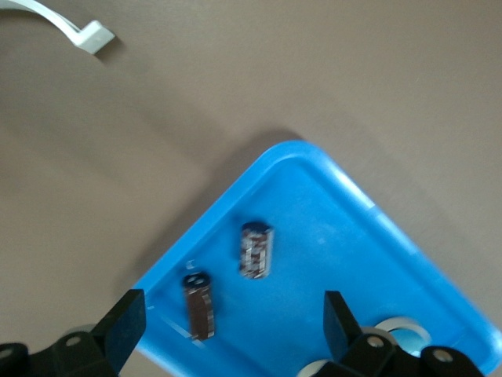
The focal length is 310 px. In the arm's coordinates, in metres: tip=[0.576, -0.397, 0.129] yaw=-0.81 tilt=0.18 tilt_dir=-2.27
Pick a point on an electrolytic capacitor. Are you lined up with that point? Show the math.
Electrolytic capacitor: pixel (256, 236)
Where the gripper would land: (239, 220)
Gap right in the image: about 0.016 m
Gap up in the image: about -0.005 m
Image right, in the arm's axes = (cos(yaw), sin(yaw)) = (cos(-0.81), sin(-0.81)) = (0.689, -0.724)
Image up, in the arm's axes = (-sin(yaw), cos(yaw)) = (0.724, 0.689)
Move = gap right * image right + gap up * image up = 0.016 * (0.689, -0.724) + (-0.005) * (0.724, 0.689) = (0.007, -0.015) m
New position = tip + move = (0.576, -0.397) + (0.007, -0.015) = (0.583, -0.412) m
Distance to move = sqrt(0.007^2 + (-0.015)^2) = 0.017 m
Lined up (within 0.02 m)? 0.017 < 0.02, so yes
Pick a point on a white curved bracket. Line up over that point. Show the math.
White curved bracket: pixel (95, 35)
Where the gripper would land: (239, 220)
Gap right in the image: about -0.104 m
Gap up in the image: about 0.160 m
Image right, in the arm's axes = (cos(yaw), sin(yaw)) = (cos(-0.81), sin(-0.81)) = (0.689, -0.724)
Image up, in the arm's axes = (-sin(yaw), cos(yaw)) = (0.724, 0.689)
Move = gap right * image right + gap up * image up = -0.104 * (0.689, -0.724) + 0.160 * (0.724, 0.689) = (0.044, 0.186) m
New position = tip + move = (0.576, -0.397) + (0.044, 0.186) = (0.620, -0.211) m
Distance to move = sqrt(0.044^2 + 0.186^2) = 0.191 m
Lined up already (within 0.02 m)? 0.191 >= 0.02, so no
